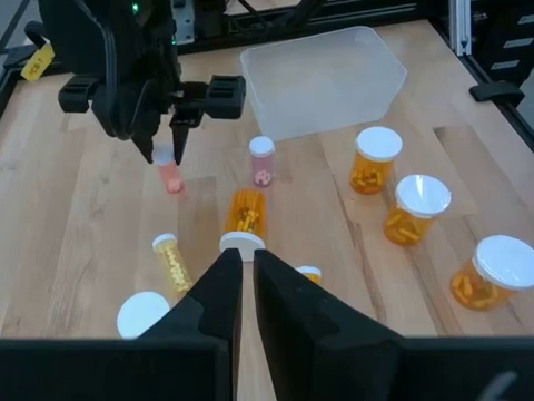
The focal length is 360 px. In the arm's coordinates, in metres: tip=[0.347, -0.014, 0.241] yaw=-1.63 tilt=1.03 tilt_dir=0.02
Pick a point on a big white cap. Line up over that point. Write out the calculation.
Big white cap: pixel (507, 262)
Where the gripper would land: below the picture
Offset right in the picture ≈ 0.197 m
Offset up in the picture ≈ 0.086 m
Picture right, in the arm's axes = (cos(yaw), sin(yaw)) = (cos(-1.63), sin(-1.63)) = (-0.059, -0.998)
Picture up, in the arm's axes = (-sin(yaw), cos(yaw)) = (0.998, -0.059)
Move = offset right · picture right + offset up · picture up = 0.197 · (-0.059, -0.998) + 0.086 · (0.998, -0.059) = (0.074, -0.202) m
New position = tip + move = (0.347, -0.014) + (0.074, -0.202) = (0.421, -0.216) m
Distance to move = √(0.074² + (-0.202)²) = 0.215 m
Lined up before moving (within 0.02 m)? 0.215 ≥ 0.02, so no
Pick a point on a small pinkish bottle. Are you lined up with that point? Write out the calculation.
Small pinkish bottle: pixel (260, 144)
Where the gripper would land: below the picture
Offset right in the picture ≈ 0.018 m
Offset up in the picture ≈ 0.243 m
Picture right, in the arm's axes = (cos(yaw), sin(yaw)) = (cos(-1.63), sin(-1.63)) = (-0.059, -0.998)
Picture up, in the arm's axes = (-sin(yaw), cos(yaw)) = (0.998, -0.059)
Move = offset right · picture right + offset up · picture up = 0.018 · (-0.059, -0.998) + 0.243 · (0.998, -0.059) = (0.241, -0.032) m
New position = tip + move = (0.347, -0.014) + (0.241, -0.032) = (0.588, -0.046) m
Distance to move = √(0.241² + (-0.032)²) = 0.243 m
Lined up (within 0.02 m)? 0.243 ≥ 0.02, so no
